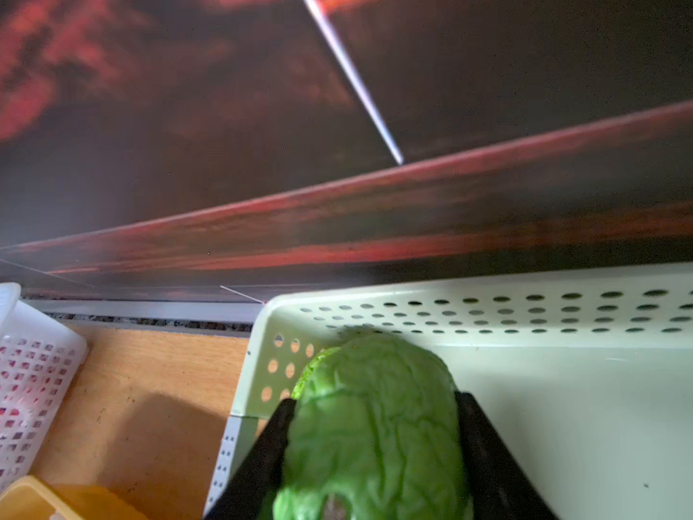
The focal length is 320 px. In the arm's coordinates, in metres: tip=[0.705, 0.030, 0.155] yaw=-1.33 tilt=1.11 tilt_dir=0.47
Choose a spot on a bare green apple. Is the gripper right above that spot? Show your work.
Bare green apple: at (373, 424)
Spot straight below the gripper: (368, 413)
Offset right in the image ≈ 0.010 m
Offset up in the image ≈ -0.005 m
Image right, in the arm's axes = (cos(yaw), sin(yaw)) = (cos(-1.33), sin(-1.33)) = (0.238, -0.971)
Image up, in the arm's axes = (-sin(yaw), cos(yaw)) = (0.971, 0.238)
Move = offset right * image right + offset up * image up = 0.010 * (0.238, -0.971) + (-0.005) * (0.971, 0.238) = (-0.002, -0.011) m
Goal = tip + move = (0.705, 0.030) + (-0.002, -0.011) = (0.703, 0.019) m
Length of the move = sqrt((-0.002)^2 + (-0.011)^2) = 0.011 m
Lined up (within 0.02 m)? 0.011 < 0.02, so yes
